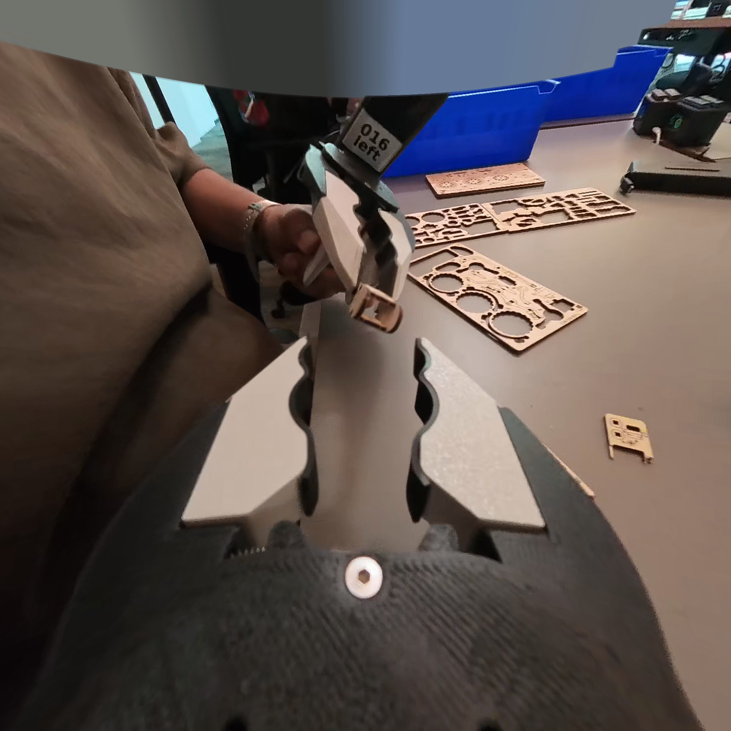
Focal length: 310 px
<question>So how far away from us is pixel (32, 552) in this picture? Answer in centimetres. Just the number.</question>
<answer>11.4</answer>
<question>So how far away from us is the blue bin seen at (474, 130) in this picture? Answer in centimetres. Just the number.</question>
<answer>49.8</answer>
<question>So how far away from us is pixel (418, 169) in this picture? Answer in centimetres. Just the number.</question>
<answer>54.2</answer>
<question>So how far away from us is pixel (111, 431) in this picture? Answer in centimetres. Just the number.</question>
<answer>15.3</answer>
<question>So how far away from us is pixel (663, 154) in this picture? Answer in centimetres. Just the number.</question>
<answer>51.0</answer>
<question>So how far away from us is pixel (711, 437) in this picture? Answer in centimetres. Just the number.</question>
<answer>19.0</answer>
